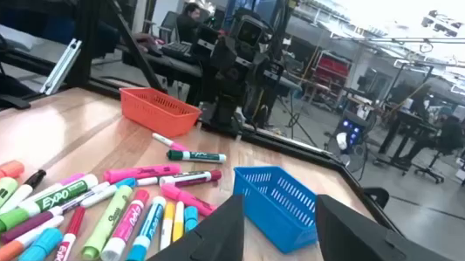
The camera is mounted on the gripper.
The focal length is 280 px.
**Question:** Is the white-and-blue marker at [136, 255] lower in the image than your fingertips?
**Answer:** yes

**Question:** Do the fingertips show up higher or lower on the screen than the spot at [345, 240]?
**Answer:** higher

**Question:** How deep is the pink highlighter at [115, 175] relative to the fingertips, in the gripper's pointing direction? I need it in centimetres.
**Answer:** about 25.8 centimeters

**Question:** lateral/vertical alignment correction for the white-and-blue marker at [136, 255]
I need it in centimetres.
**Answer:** 12.5 centimeters to the left, 13.3 centimeters down

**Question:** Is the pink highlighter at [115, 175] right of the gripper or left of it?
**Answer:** left

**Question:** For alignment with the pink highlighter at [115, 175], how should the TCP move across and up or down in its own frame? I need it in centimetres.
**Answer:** 20.0 centimeters to the left, 10.6 centimeters down

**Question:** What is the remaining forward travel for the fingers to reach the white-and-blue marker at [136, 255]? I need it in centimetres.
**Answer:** about 12.8 centimeters

